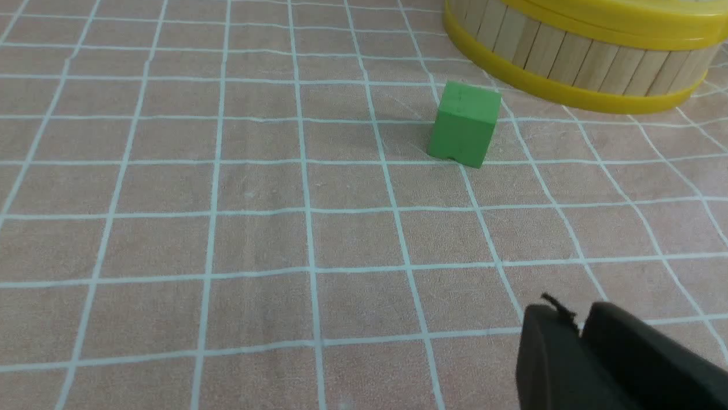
Tell me if the basket wall located at 580,53 is beyond 180 mm from the camera. yes
Tell me if the surface at 379,233 is beyond 700 mm from the camera. no
Tell me if the surface at 661,265 is beyond 500 mm from the camera. no
Tell me if the surface at 83,17 is beyond 300 mm from the camera. yes
Tell me if the surface at 468,163 is beyond 200 mm from the camera. yes
Tell me if the surface at 473,369 is beyond 500 mm from the camera. no
The surface at 574,205 and the surface at 248,293: which of them is farther from the lens? the surface at 574,205
How far is the surface at 379,233 from the surface at 661,265? 155 mm
